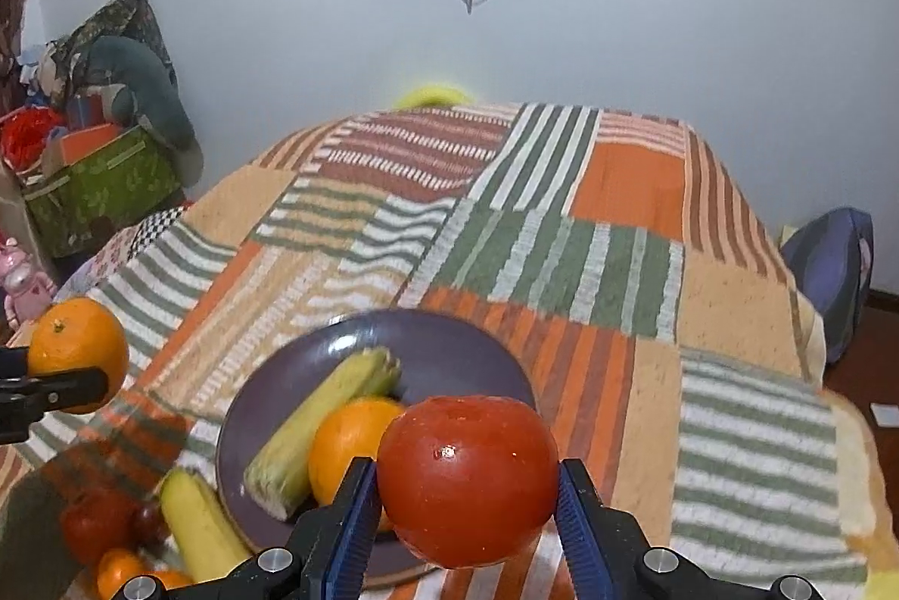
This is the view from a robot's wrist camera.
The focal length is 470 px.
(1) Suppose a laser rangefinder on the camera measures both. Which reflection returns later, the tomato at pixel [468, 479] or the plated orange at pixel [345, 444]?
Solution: the plated orange
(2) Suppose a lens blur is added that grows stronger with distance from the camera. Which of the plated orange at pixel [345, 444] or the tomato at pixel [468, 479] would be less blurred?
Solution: the tomato
